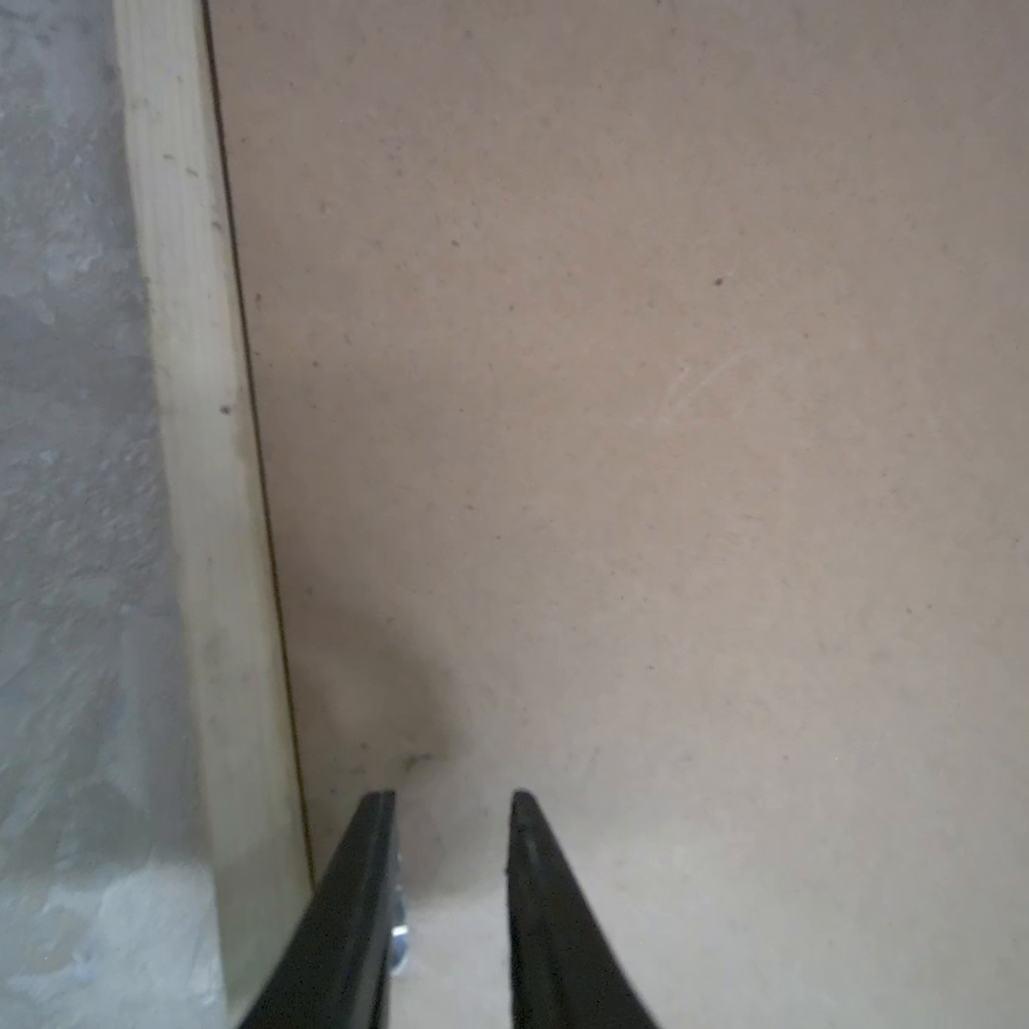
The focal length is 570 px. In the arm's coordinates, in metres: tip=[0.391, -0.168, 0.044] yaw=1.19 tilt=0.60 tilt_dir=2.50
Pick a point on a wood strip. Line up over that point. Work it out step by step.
Wood strip: at (209, 445)
Where the gripper would land: (422, 775)
Error right in the picture ≈ -0.042 m
Error up in the picture ≈ 0.062 m
Picture right, in the arm's axes = (cos(yaw), sin(yaw)) = (cos(1.19), sin(1.19)) = (0.372, 0.928)
Picture up, in the arm's axes = (-sin(yaw), cos(yaw)) = (-0.928, 0.372)
Move = error right × picture right + error up × picture up = -0.042 × (0.372, 0.928) + 0.062 × (-0.928, 0.372) = (-0.073, -0.016) m
Target = tip + move = (0.391, -0.168) + (-0.073, -0.016) = (0.318, -0.184) m
Length of the move = √((-0.073)² + (-0.016)²) = 0.075 m
Lined up to begin with (within 0.02 m)? 0.075 ≥ 0.02, so no
